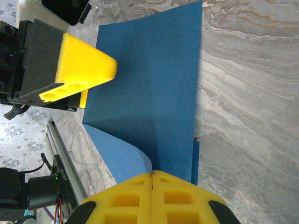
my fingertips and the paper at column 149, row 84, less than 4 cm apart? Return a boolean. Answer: false
